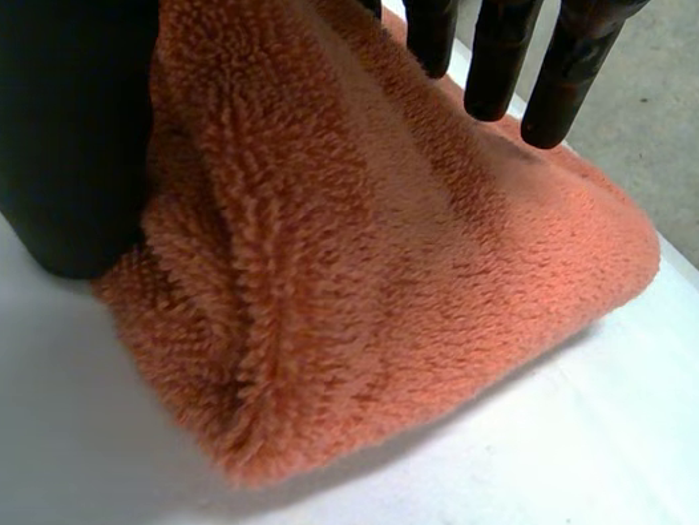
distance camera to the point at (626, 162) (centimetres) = 70.1
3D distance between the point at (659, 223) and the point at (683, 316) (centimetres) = 36.6
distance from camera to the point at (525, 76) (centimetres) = 80.3
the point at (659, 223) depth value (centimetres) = 66.8
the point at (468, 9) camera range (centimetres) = 87.9
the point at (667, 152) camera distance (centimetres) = 66.8
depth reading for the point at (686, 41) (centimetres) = 66.3
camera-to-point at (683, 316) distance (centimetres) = 35.3
